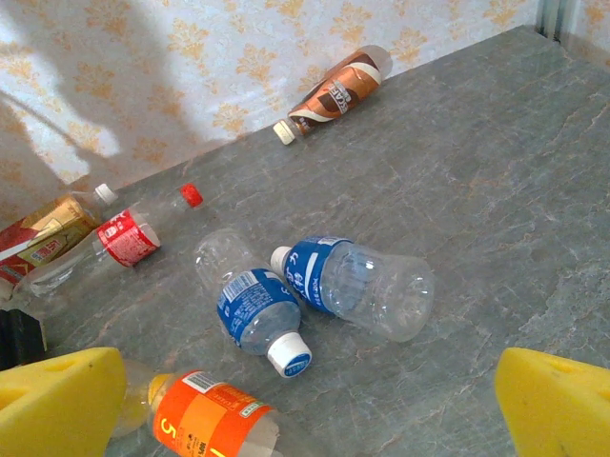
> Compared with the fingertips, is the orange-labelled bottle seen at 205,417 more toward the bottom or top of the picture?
The orange-labelled bottle seen at 205,417 is nearer the bottom of the picture than the fingertips.
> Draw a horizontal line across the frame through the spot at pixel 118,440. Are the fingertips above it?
Yes.
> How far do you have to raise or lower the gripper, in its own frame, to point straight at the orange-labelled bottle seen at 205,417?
It's 0.164 metres down in the gripper's frame.
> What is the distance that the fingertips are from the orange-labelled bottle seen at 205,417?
That's about 0.209 metres.
